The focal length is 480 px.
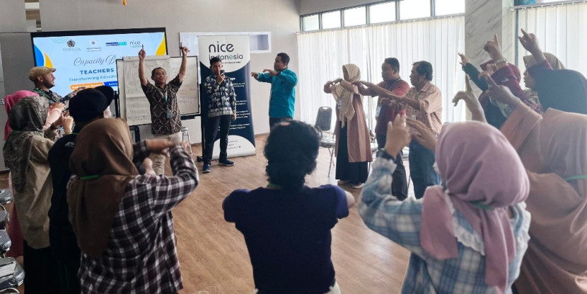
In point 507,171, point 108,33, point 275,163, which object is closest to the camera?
point 507,171

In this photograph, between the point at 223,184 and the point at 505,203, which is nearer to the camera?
the point at 505,203

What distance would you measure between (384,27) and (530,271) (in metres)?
5.95

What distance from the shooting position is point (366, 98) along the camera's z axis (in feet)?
25.5

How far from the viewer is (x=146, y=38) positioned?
7715 millimetres

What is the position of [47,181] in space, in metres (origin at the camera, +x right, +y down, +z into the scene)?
(-1.52, 0.21, 2.97)

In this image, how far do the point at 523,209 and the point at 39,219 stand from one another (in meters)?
2.69

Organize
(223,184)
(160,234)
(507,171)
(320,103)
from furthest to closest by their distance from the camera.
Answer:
1. (320,103)
2. (223,184)
3. (160,234)
4. (507,171)

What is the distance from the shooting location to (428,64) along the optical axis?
4.35m

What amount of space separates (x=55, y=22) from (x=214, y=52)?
8.54 ft

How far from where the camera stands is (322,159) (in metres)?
7.36

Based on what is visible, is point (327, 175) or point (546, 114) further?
point (327, 175)

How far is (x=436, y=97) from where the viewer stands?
430 centimetres

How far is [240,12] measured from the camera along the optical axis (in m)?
9.09

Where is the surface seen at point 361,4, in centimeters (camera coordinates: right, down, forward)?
(114, -237, 800)

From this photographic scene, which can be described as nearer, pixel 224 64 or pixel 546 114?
pixel 546 114

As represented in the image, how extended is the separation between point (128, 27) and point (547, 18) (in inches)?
245

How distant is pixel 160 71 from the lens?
5641 mm

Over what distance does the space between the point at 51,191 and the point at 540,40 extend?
475 centimetres

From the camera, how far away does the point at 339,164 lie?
574cm

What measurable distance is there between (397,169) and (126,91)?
12.8 ft

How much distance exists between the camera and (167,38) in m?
8.38

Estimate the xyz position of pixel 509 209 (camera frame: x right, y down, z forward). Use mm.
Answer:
(661, 190, 1471)
